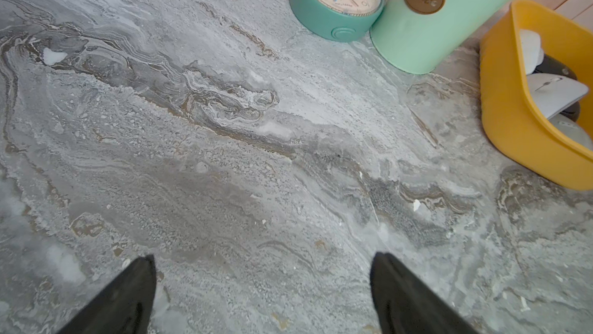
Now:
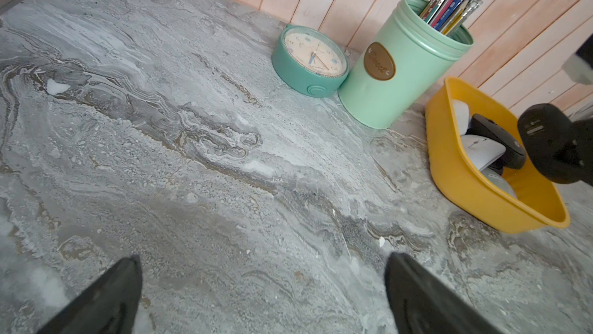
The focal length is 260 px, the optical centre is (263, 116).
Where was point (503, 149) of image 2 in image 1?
[584, 89]
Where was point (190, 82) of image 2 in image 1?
[195, 37]
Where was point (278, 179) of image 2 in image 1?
[297, 141]
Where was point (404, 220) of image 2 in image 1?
[445, 180]
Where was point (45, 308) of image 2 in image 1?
[63, 283]
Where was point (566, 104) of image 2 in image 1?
out of view
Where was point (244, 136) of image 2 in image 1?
[258, 95]
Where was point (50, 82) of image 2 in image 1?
[46, 52]
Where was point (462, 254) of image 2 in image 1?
[514, 215]
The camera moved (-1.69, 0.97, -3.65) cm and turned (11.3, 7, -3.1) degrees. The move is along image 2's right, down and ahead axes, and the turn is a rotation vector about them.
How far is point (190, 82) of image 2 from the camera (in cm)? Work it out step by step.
Same point in image 1: (195, 37)
Lens distortion: small
Corrected for the turn = (195, 37) rotated by (-11.3, -7, 3.1) degrees = (166, 84)
Parallax in x = 166 - 190 = -24 px
Pixels from centre = 166 - 263 = -97 px
Depth = (focal length * move right - pixels from centre * move ahead) / parallax = (260 * (-1.69) - (-97) * (-3.65)) / (-24) = (-439.4 - 354.05) / (-24) = -793.45 / (-24) = 33.1 cm
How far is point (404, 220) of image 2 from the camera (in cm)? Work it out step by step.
Same point in image 1: (445, 180)
Lens distortion: small, but non-square pixels can throw off triangulation
Depth by eye ≈ 31.7 cm
